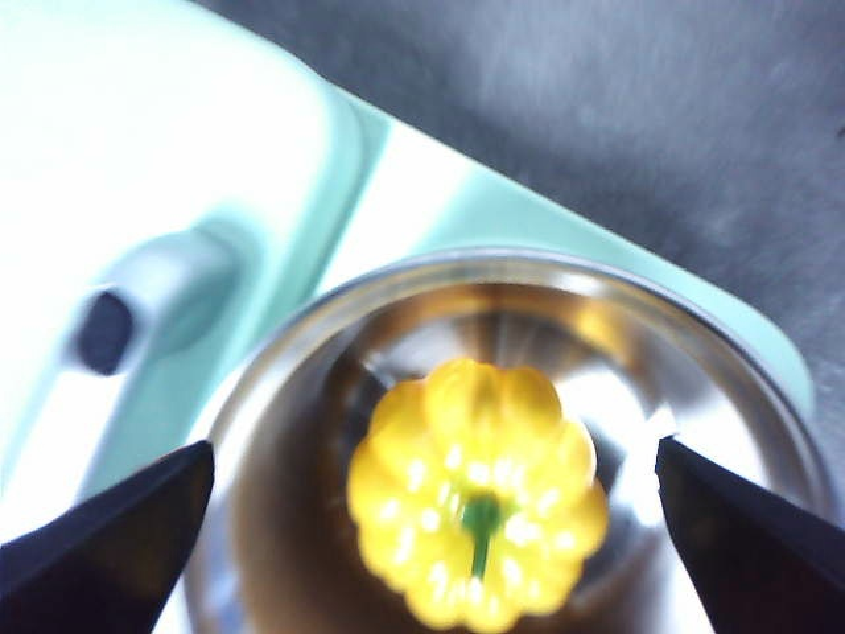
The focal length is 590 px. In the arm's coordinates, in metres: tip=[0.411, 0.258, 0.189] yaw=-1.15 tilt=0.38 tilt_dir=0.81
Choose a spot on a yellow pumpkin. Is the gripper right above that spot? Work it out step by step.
Yellow pumpkin: pixel (475, 495)
Where the gripper would land: (459, 417)
Gap right in the image: about 0.006 m
Gap up in the image: about -0.021 m
Image right, in the arm's axes = (cos(yaw), sin(yaw)) = (cos(-1.15), sin(-1.15)) = (0.408, -0.913)
Image up, in the arm's axes = (-sin(yaw), cos(yaw)) = (0.913, 0.408)
Move = gap right * image right + gap up * image up = 0.006 * (0.408, -0.913) + (-0.021) * (0.913, 0.408) = (-0.017, -0.014) m
Target = tip + move = (0.411, 0.258) + (-0.017, -0.014) = (0.394, 0.244) m
Distance to move = sqrt((-0.017)^2 + (-0.014)^2) = 0.022 m
Lined up (within 0.02 m)? 0.022 >= 0.02, so no
